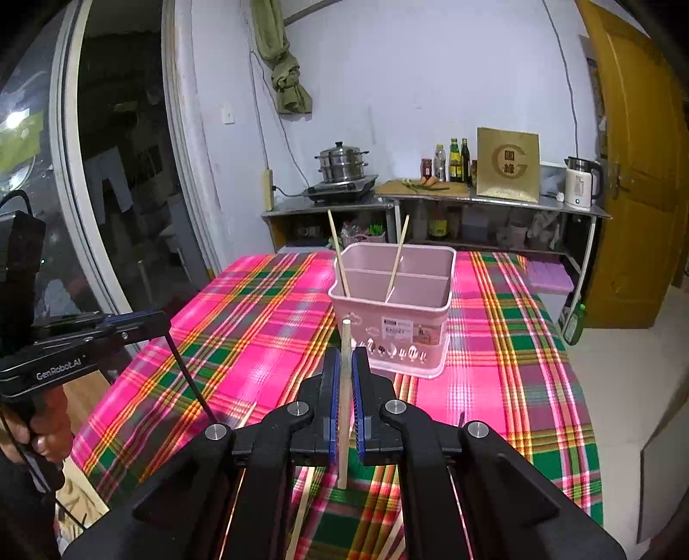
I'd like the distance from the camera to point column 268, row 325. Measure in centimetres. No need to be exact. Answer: 47 cm.
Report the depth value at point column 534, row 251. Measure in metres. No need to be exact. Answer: 1.20 m.
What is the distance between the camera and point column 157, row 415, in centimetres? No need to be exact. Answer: 30 cm.
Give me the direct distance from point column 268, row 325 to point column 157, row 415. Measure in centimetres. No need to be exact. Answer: 26 cm.
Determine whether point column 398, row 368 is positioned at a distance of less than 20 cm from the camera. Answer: No.
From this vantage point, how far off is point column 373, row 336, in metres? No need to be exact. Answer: 0.33 m.
